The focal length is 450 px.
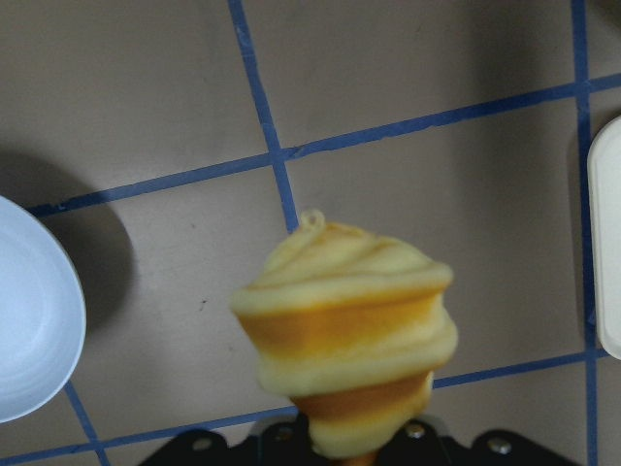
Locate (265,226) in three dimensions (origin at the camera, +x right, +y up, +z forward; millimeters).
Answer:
(-39, 5, 376)

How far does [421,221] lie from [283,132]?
13.4cm

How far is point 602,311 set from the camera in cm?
39.4

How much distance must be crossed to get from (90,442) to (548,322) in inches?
17.94

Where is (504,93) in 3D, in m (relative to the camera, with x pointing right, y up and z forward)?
(0.145, 0.105, 0.341)

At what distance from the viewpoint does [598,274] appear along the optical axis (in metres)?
0.385

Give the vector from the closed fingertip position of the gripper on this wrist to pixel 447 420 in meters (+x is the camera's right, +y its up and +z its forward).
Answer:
(0.120, -0.125, 0.280)

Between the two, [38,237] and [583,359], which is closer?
[38,237]

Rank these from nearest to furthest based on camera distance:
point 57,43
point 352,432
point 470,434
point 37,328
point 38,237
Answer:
point 352,432
point 57,43
point 38,237
point 37,328
point 470,434

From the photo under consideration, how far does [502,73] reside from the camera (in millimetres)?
336

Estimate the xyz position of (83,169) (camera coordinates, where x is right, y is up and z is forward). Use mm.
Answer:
(-183, 51, 360)

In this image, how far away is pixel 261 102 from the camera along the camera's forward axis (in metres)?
0.343

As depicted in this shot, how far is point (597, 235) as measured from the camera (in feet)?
1.227

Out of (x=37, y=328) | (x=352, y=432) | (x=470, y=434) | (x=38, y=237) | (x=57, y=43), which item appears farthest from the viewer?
(x=470, y=434)

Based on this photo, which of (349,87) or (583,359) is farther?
(583,359)

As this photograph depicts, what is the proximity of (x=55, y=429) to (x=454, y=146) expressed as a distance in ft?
1.510

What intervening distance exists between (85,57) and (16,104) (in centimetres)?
6.7

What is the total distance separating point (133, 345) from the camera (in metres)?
0.413

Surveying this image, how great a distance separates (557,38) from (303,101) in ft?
0.628

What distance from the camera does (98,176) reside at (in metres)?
0.362

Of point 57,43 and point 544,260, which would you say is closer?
point 57,43

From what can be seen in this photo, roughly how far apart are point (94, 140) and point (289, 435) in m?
0.314

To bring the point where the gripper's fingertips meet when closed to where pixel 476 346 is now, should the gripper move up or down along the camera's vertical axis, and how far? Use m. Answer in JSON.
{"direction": "down", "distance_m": 0.046}

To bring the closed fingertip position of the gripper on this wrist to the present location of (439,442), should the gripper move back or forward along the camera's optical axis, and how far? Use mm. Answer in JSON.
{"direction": "back", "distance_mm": 49}

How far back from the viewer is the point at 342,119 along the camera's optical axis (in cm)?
34.7

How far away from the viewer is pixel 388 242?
0.396 feet

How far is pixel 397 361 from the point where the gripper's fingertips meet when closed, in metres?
0.063
